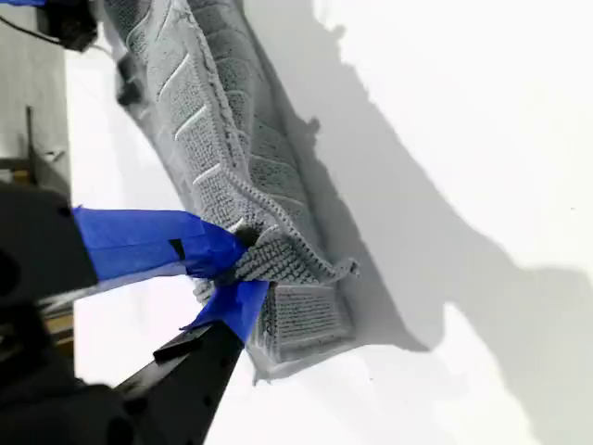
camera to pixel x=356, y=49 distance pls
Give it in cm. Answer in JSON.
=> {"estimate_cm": 20.4}
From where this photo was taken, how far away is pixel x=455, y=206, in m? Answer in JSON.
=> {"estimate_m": 0.181}
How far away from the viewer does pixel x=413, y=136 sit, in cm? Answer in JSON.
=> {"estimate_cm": 19.0}
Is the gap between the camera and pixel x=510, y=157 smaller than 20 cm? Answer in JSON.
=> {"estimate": true}
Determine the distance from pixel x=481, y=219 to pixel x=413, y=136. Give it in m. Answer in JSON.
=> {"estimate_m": 0.047}
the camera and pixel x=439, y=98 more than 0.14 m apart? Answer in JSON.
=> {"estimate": true}
